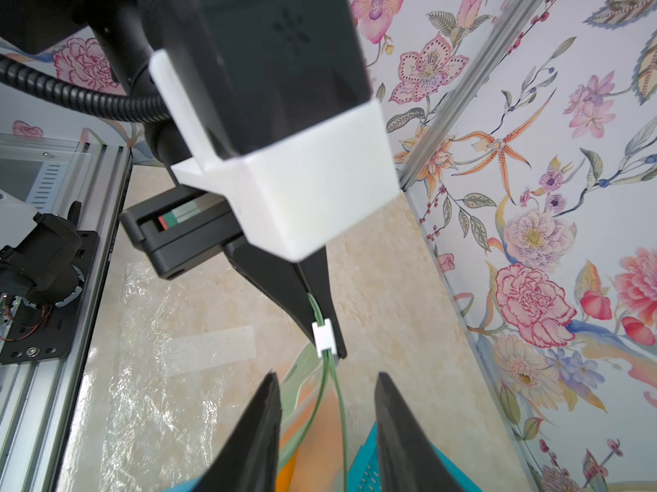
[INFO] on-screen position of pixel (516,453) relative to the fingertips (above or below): below
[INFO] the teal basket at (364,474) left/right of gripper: right
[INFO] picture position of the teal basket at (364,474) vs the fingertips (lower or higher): lower
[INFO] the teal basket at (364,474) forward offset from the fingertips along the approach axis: 0.121m
